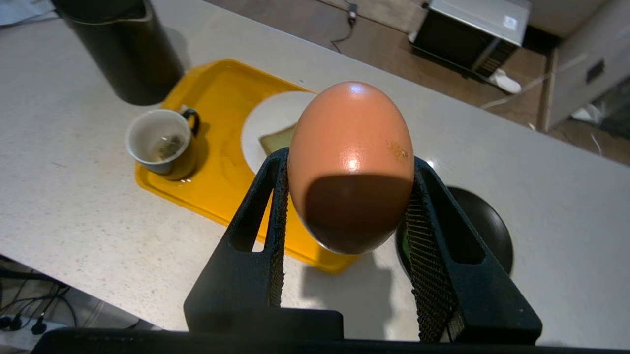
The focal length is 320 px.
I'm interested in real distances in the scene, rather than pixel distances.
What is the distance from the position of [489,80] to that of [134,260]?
1905mm

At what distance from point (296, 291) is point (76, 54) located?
0.615 m

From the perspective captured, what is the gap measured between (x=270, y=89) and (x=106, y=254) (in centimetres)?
39.8

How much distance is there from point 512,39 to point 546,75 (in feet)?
1.530

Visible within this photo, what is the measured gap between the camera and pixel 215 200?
0.525 metres

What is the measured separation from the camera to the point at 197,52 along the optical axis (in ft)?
2.088

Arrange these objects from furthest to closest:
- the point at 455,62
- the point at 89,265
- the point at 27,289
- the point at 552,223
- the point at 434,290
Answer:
the point at 455,62
the point at 27,289
the point at 552,223
the point at 89,265
the point at 434,290

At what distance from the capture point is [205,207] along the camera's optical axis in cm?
52.0

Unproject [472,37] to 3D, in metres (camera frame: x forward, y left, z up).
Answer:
(1.587, -0.786, 0.716)

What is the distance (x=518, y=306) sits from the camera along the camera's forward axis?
0.068m

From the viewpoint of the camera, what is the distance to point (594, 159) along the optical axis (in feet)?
2.069

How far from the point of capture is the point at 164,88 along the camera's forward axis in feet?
1.856

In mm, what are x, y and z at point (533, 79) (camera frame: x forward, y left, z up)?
(1817, -1259, 579)

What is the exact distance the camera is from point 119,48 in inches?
18.41

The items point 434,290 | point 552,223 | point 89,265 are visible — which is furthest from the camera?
point 552,223

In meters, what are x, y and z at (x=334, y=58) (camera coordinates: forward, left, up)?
(0.660, -0.037, 0.253)

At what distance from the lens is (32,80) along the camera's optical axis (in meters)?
0.577

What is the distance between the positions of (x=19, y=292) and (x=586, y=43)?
2681 millimetres

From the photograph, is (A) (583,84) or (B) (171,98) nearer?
(B) (171,98)

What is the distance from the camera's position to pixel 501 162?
608 mm

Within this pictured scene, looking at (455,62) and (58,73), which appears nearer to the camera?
(58,73)

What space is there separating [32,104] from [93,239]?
11.34 inches

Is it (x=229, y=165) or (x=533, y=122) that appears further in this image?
(x=533, y=122)
